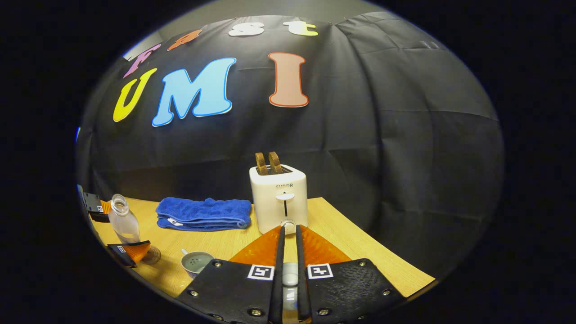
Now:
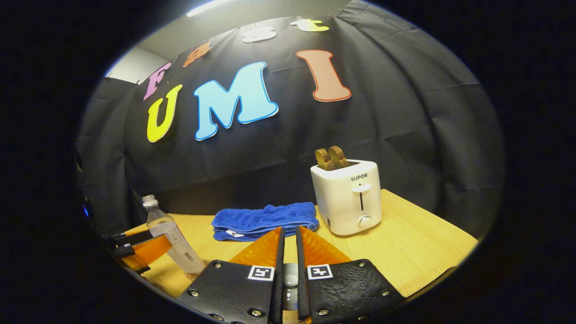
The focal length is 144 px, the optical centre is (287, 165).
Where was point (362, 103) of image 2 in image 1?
[316, 113]
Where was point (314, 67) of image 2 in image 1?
[280, 70]
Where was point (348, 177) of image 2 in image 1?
[274, 184]
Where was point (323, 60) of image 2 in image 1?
[293, 65]
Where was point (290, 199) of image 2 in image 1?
[228, 195]
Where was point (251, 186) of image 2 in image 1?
[194, 178]
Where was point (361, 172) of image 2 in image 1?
[288, 181]
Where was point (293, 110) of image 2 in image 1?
[246, 111]
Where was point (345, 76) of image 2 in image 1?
[308, 84]
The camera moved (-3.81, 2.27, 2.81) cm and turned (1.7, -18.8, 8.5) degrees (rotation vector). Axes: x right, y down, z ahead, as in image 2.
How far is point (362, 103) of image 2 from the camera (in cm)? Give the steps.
Match in image 1: (316, 113)
Lens distortion: too large to triangulate
Estimated depth ≈ 44.8 cm
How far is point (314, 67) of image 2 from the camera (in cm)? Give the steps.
Match in image 1: (280, 70)
Lens distortion: too large to triangulate
Estimated depth ≈ 43.8 cm
